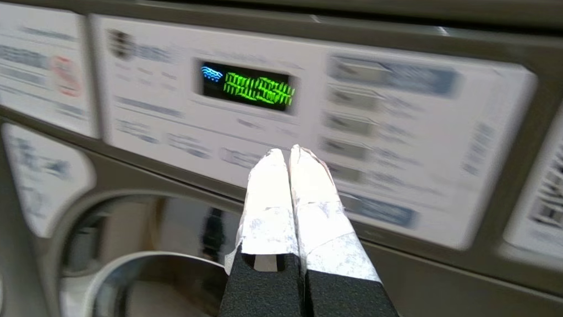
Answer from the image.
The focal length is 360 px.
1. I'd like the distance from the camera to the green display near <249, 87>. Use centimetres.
24.5 centimetres
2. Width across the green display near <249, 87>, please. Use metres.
0.024 metres
